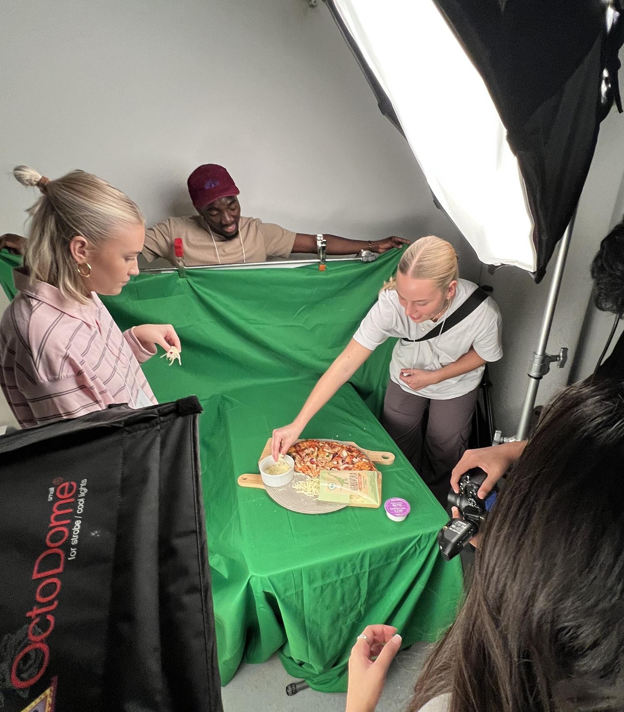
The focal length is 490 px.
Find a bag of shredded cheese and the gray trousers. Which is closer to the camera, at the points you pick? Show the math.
Bag of shredded cheese: pixel (350, 488), depth ≈ 147.7 cm
Gray trousers: pixel (437, 434), depth ≈ 203.0 cm
Comparison: 147.7 < 203.0
Answer: bag of shredded cheese
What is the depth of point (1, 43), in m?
1.773
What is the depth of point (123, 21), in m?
1.837
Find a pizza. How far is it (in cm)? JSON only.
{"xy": [327, 457], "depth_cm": 158.8}
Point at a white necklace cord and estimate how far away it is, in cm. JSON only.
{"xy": [436, 339], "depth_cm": 177.4}
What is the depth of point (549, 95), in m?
0.739
